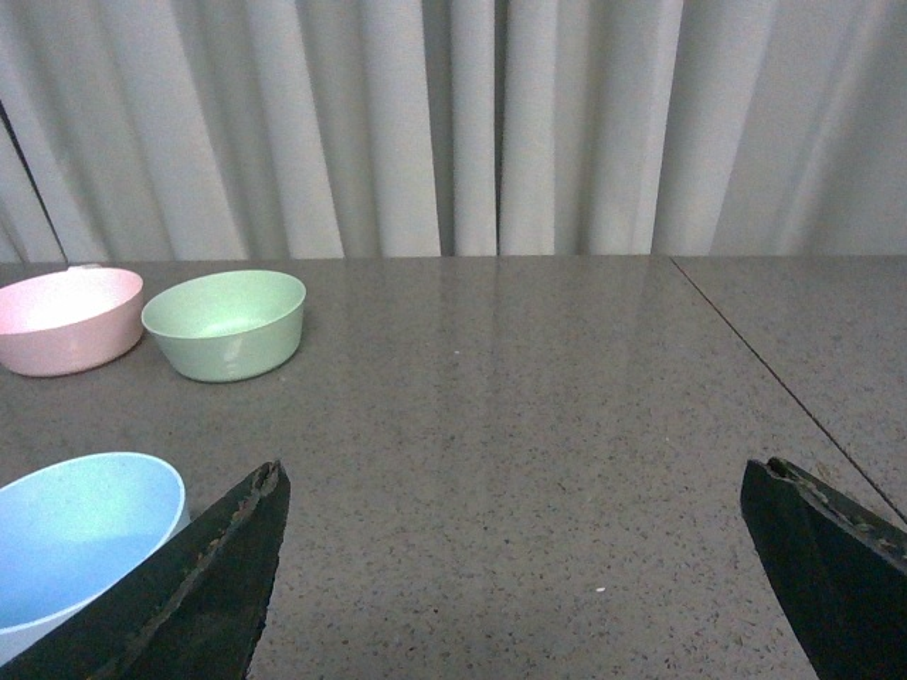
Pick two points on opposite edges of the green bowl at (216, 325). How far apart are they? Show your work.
Physical size ≈ 10.0 cm
Edge pixels: (154, 337), (301, 316)
Size in pixels = √((301 − 154)² + (337 − 316)²) = 148 px
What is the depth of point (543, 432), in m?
0.357
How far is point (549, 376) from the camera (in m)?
0.414
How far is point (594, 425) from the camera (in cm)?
36.2
